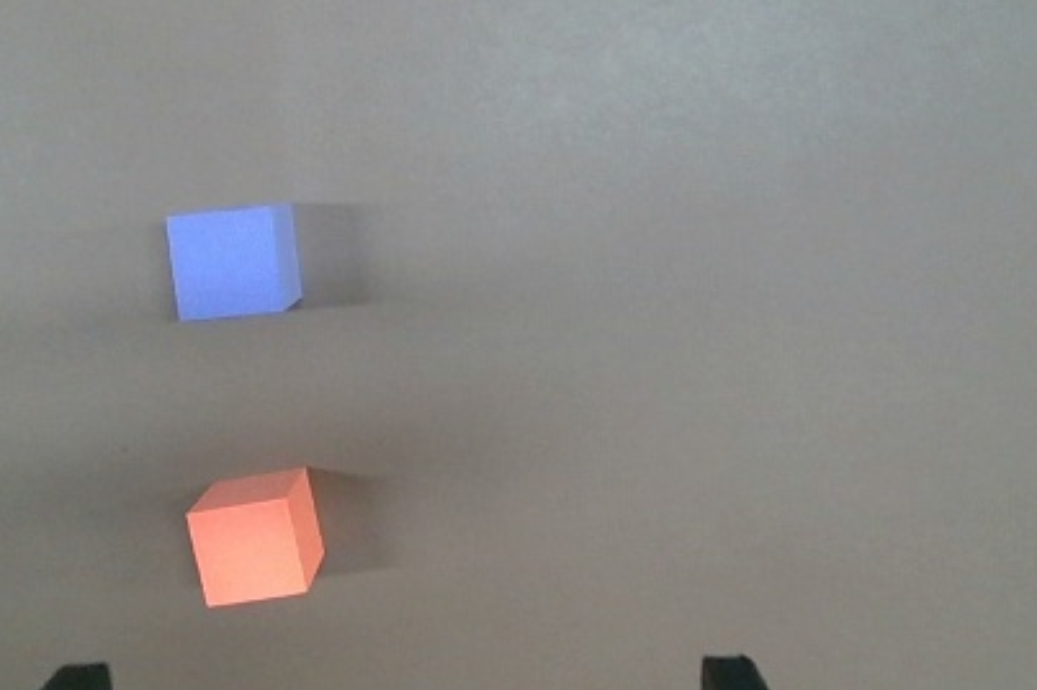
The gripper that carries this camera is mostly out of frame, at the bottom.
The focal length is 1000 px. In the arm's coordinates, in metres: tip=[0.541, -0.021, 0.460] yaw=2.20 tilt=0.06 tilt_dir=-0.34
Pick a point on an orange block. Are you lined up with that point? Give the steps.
Orange block: pixel (253, 526)
Going straight down, the gripper lands at: (488, 296)
Error right in the image ≈ -0.139 m
Error up in the image ≈ -0.129 m
Image right, in the arm's axes = (cos(yaw), sin(yaw)) = (cos(2.20), sin(2.20)) = (-0.589, 0.808)
Image up, in the arm's axes = (-sin(yaw), cos(yaw)) = (-0.808, -0.589)
Move = error right * image right + error up * image up = -0.139 * (-0.589, 0.808) + (-0.129) * (-0.808, -0.589) = (0.186, -0.036) m
Target = tip + move = (0.541, -0.021) + (0.186, -0.036) = (0.727, -0.057) m
Length of the move = sqrt(0.186^2 + (-0.036)^2) = 0.189 m
Lined up (within 0.02 m)? 0.189 >= 0.02, so no
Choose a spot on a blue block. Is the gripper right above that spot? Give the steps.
Blue block: pixel (230, 256)
Going straight down, the gripper lands at: (488, 296)
Error right in the image ≈ -0.143 m
Error up in the image ≈ 0.033 m
Image right, in the arm's axes = (cos(yaw), sin(yaw)) = (cos(2.20), sin(2.20)) = (-0.589, 0.808)
Image up, in the arm's axes = (-sin(yaw), cos(yaw)) = (-0.808, -0.589)
Move = error right * image right + error up * image up = -0.143 * (-0.589, 0.808) + 0.033 * (-0.808, -0.589) = (0.058, -0.135) m
Target = tip + move = (0.541, -0.021) + (0.058, -0.135) = (0.599, -0.156) m
Length of the move = sqrt(0.058^2 + (-0.135)^2) = 0.147 m
Lined up (within 0.02 m)? 0.147 >= 0.02, so no
